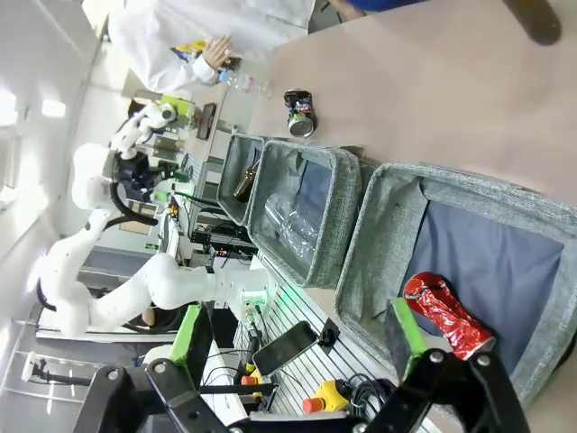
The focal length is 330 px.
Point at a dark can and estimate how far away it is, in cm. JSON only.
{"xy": [301, 122], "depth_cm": 70.4}
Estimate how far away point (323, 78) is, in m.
0.723
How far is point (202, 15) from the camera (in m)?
0.931
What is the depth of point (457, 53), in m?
0.390
